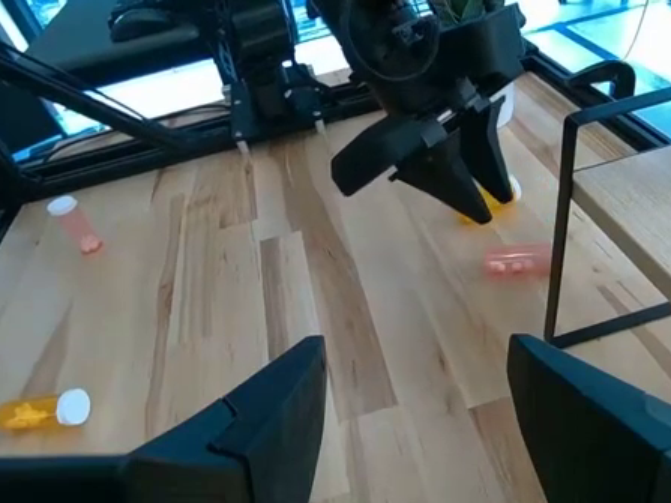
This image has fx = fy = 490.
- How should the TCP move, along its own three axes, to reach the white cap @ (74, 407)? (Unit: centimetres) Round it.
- 24 centimeters to the left / 17 centimeters down / 21 centimeters forward
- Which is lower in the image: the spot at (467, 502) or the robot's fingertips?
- the spot at (467, 502)
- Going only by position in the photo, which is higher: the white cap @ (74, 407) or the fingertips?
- the fingertips
